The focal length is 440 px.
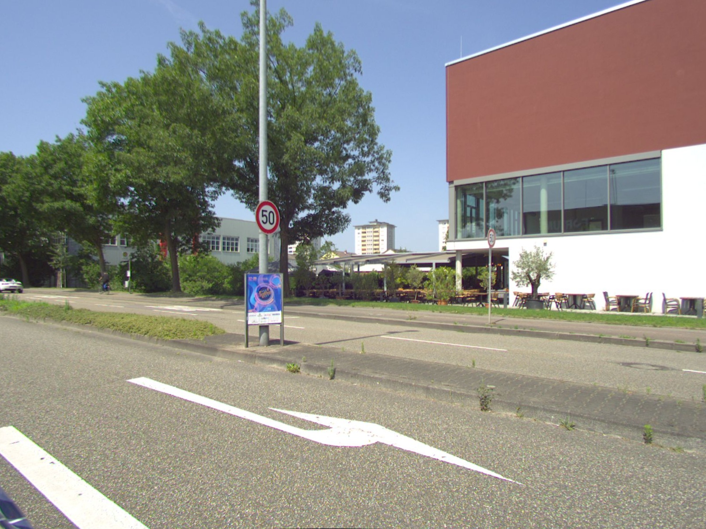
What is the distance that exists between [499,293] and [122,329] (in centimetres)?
2018

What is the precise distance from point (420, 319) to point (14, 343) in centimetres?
1178

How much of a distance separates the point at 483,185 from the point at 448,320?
12.5 meters

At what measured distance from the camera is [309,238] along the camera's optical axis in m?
26.5

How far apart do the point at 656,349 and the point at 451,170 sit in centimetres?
1775

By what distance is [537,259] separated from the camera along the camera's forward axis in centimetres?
2006

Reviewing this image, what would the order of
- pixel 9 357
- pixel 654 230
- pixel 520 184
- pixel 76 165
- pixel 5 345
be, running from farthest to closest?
pixel 76 165 → pixel 520 184 → pixel 654 230 → pixel 5 345 → pixel 9 357

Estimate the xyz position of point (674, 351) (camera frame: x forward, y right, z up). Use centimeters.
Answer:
(1060, 743, -196)

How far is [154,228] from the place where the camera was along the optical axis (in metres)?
32.7

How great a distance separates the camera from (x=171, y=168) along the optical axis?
22227 millimetres

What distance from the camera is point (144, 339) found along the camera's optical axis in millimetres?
9035

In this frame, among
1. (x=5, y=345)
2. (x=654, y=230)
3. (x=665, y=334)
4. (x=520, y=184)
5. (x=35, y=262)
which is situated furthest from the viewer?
(x=35, y=262)

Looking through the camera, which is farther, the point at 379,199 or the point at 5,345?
the point at 379,199

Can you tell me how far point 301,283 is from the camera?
117 feet

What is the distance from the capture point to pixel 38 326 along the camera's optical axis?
12022 mm

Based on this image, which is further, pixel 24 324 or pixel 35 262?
pixel 35 262

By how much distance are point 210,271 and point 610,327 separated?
145ft

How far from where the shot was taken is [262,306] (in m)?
22.3

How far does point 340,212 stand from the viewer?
85.5 feet

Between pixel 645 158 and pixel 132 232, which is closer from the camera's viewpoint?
pixel 645 158

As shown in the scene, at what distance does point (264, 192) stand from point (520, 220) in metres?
13.8

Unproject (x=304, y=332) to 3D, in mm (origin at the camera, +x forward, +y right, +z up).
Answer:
(11975, -1344, -1805)

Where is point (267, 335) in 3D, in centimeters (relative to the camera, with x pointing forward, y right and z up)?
(1087, -214, -172)
